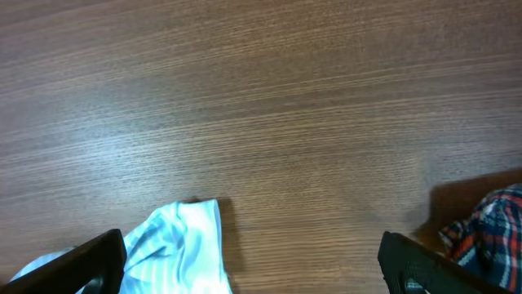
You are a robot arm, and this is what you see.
Query: On the wrist camera, does the arm need to shift up or down to be pointed dead at the cloth located at column 173, row 244?
Result: down
Query: Check whether the cloth located at column 173, row 244 lies right of the TCP.
Result: No
Query: what depth is the cloth located at column 173, row 244 at
In inches, please. Leave out the unit.
Result: 9.0
